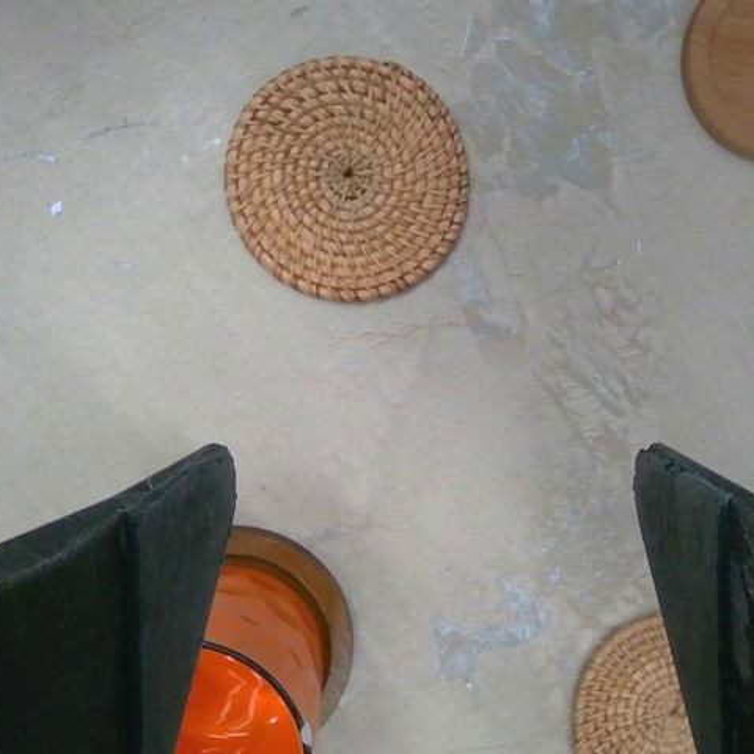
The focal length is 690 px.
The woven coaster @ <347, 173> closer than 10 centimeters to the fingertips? No
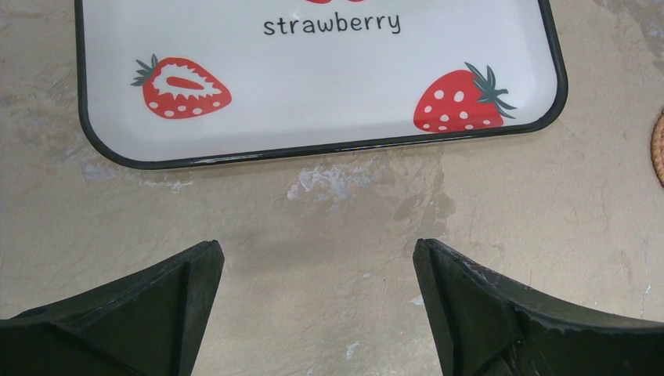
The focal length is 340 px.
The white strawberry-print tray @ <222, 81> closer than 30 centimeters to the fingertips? Yes
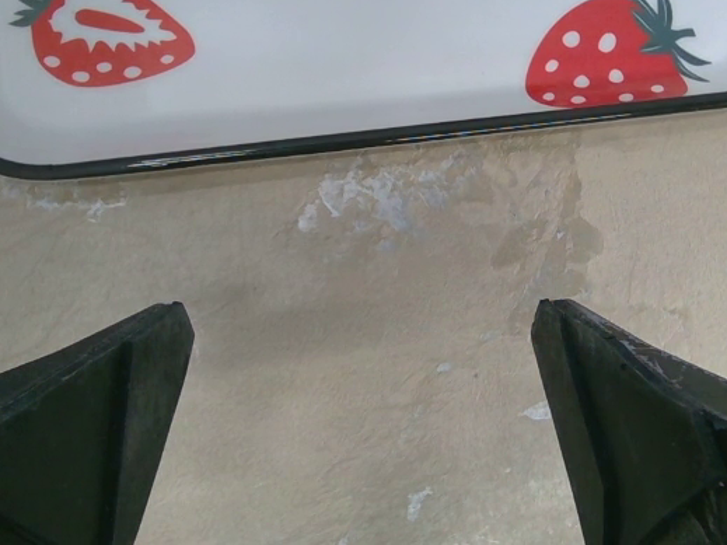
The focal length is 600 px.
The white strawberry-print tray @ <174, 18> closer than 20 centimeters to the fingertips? Yes
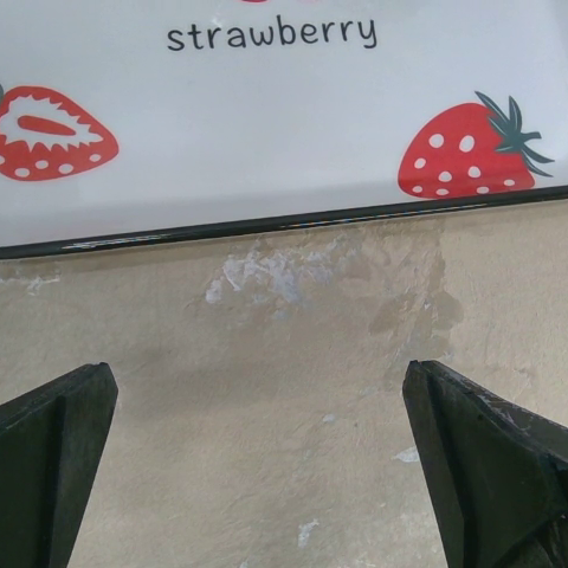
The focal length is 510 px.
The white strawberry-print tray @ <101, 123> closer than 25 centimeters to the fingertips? Yes
